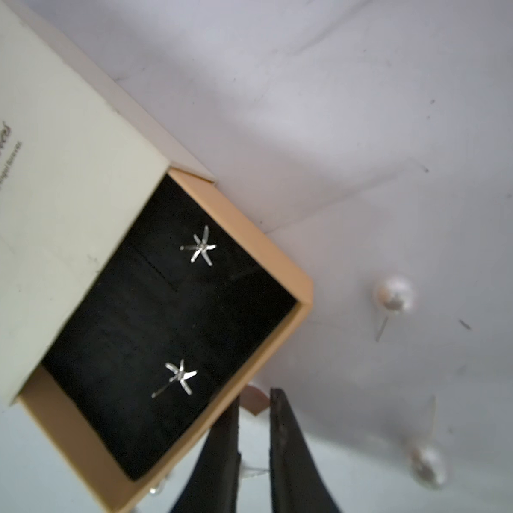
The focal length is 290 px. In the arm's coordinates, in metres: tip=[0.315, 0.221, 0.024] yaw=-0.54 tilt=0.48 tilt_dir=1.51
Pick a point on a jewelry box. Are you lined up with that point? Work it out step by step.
Jewelry box: at (37, 187)
Where the gripper would land: (260, 398)
Gap right in the picture ≈ -0.059 m
Gap up in the picture ≈ 0.066 m
Picture right, in the arm's axes = (cos(yaw), sin(yaw)) = (cos(-0.54), sin(-0.54)) = (0.858, -0.514)
Picture up, in the arm's axes = (-sin(yaw), cos(yaw)) = (0.514, 0.858)
Move = gap right × picture right + gap up × picture up = -0.059 × (0.858, -0.514) + 0.066 × (0.514, 0.858) = (-0.017, 0.087) m
Target = tip + move = (0.315, 0.221) + (-0.017, 0.087) = (0.298, 0.308) m
Distance to move = √((-0.017)² + 0.087²) = 0.089 m
Lined up (within 0.02 m)? 0.089 ≥ 0.02, so no
